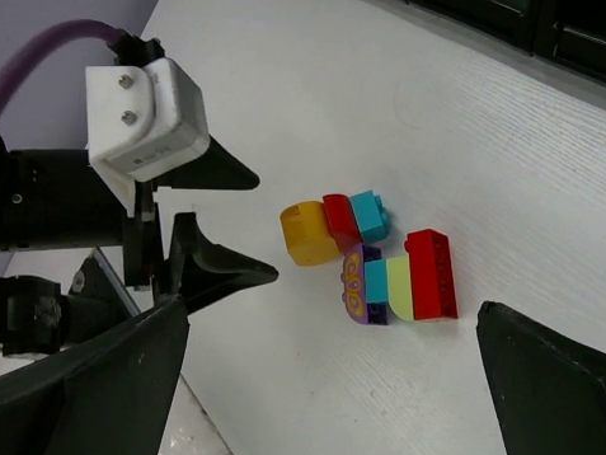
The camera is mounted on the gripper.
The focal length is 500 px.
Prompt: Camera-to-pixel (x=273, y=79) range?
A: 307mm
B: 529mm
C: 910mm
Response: B: 529mm

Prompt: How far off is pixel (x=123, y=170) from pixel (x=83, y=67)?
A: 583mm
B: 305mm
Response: A: 583mm

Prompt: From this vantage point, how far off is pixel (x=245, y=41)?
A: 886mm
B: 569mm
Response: B: 569mm

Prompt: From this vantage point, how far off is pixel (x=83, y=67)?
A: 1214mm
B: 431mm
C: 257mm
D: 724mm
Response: D: 724mm

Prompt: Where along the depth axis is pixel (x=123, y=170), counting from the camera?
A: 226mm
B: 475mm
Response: A: 226mm

